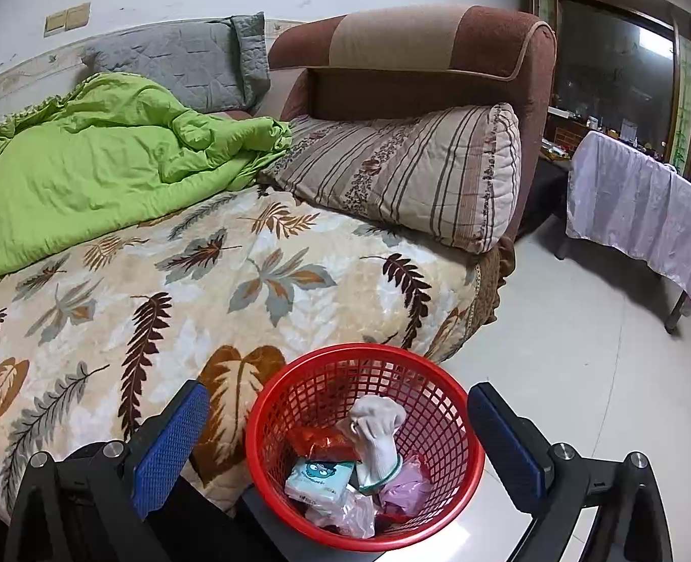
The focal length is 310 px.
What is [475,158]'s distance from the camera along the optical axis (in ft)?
1.55

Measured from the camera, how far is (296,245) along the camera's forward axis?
0.51m

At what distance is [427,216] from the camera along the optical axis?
49.6 centimetres

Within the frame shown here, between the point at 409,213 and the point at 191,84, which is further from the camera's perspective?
the point at 191,84

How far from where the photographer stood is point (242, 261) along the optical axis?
46.0 centimetres

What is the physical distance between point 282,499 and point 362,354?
16.9 centimetres

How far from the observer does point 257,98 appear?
93.6 centimetres

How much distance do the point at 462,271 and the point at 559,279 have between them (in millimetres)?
1171

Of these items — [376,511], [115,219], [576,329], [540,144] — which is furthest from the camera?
[576,329]

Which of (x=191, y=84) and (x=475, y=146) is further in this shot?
(x=191, y=84)

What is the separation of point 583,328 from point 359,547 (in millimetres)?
1302

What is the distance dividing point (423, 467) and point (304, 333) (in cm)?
20.3

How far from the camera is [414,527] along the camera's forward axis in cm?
19.0

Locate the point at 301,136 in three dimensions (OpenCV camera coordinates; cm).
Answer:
(-12.2, -40.8, 80.4)

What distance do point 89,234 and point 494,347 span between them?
1.18 meters

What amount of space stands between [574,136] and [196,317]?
3.12 m

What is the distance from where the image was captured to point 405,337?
0.41 m

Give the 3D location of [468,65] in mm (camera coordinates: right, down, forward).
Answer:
(256, -450, 497)

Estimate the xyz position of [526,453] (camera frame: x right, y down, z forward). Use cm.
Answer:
(5.0, 4.7, 6.5)

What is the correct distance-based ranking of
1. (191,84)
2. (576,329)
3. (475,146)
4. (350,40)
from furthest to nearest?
(576,329), (191,84), (350,40), (475,146)

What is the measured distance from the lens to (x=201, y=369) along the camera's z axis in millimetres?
290

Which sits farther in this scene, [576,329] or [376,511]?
[576,329]

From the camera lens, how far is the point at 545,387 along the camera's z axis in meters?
0.79
